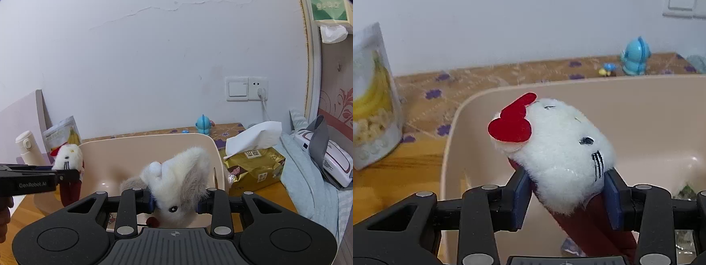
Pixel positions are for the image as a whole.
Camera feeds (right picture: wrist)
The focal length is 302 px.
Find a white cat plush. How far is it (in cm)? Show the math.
Location: (564, 148)
Edge pixels: (541, 204), (612, 146)
Apparent span = sqrt((612 - 541)^2 + (204 - 146)^2) = 92 px
Physical span ≈ 4.6 cm
Distance = focal length * physical span / apparent span = 302 * 4.6 / 92 = 15.1 cm
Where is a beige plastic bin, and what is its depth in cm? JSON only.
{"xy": [649, 87], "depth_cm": 30.6}
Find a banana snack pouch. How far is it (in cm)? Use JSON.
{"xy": [359, 96], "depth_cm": 29.9}
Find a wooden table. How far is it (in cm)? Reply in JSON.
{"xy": [367, 180], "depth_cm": 30.4}
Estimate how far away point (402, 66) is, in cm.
50.9
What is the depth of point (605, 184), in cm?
13.4
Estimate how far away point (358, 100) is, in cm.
29.8
